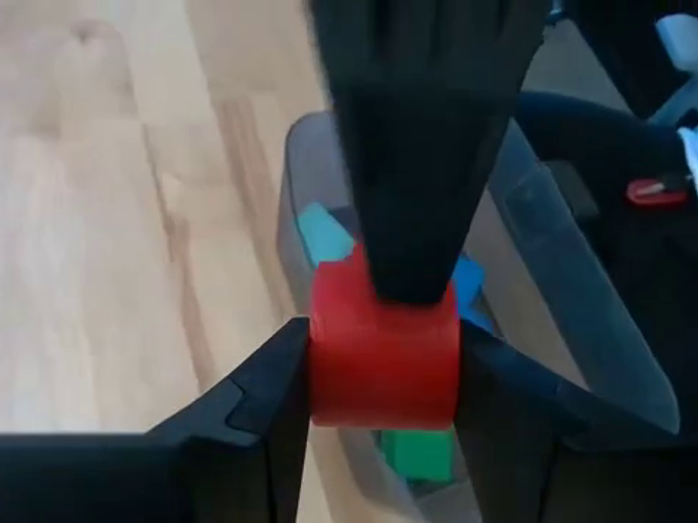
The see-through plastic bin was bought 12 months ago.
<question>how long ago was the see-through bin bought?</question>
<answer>The bin was bought 12 months ago.</answer>
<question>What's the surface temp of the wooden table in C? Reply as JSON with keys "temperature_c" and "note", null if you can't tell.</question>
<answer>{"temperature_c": null, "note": "can't tell temperature from a photo"}</answer>
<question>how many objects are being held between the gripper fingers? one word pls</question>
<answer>One</answer>
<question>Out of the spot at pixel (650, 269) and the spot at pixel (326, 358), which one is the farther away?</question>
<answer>The spot at pixel (650, 269).</answer>
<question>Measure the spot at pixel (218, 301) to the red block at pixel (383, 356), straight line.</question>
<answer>Around 18.5 cm.</answer>
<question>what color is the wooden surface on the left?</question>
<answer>The wooden surface is light tan.</answer>
